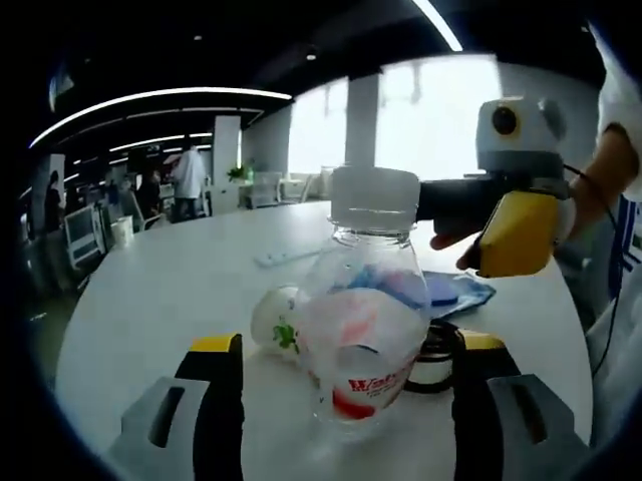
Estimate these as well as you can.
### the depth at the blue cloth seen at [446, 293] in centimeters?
29.8 cm

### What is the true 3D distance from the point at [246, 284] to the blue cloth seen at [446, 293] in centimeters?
32.4 cm

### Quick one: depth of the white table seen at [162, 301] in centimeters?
24.0 cm

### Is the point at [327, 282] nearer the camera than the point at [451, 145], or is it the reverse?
The point at [327, 282]

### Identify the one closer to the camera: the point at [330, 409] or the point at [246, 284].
The point at [330, 409]

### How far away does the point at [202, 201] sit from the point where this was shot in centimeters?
235.2 cm

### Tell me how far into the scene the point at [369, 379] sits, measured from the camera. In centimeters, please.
6.9 cm

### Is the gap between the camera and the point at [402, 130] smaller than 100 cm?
No

